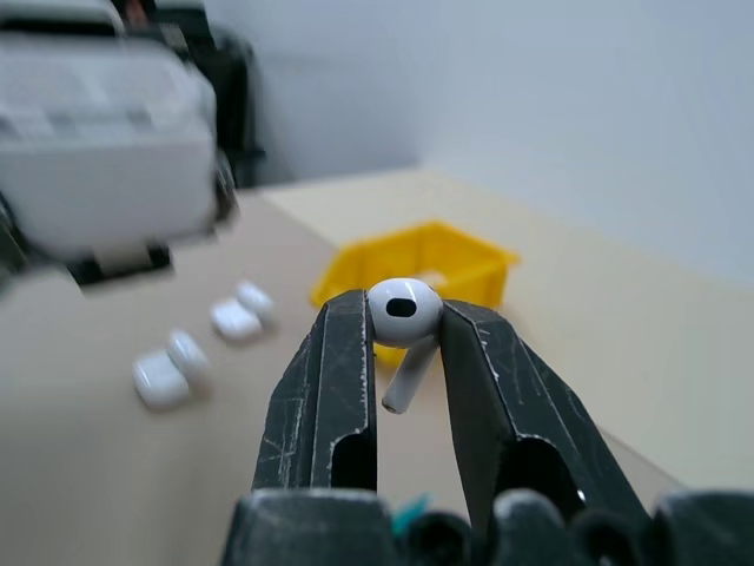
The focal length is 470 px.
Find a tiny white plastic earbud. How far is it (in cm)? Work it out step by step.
Pixel: (404, 305)
Opposite edges: (405, 278), (405, 347)
Span in the image = 347 - 278 = 69 px
Actual span ≈ 1.5 cm
Depth = focal length * actual span / span in the image = 470 * 1.5 / 69 = 10.2 cm
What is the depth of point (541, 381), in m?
0.07
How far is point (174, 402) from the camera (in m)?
0.35
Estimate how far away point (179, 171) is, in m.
0.12
